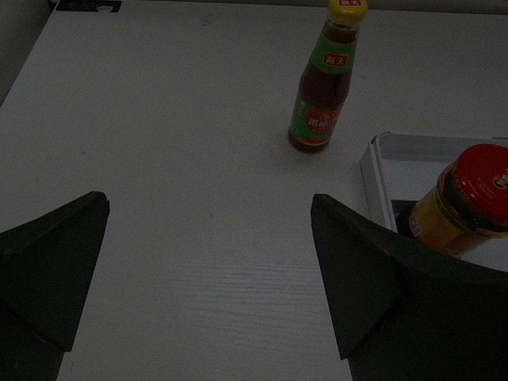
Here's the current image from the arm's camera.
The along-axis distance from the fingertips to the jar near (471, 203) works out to 0.061 m.
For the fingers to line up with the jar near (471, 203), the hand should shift 0.186 m right.
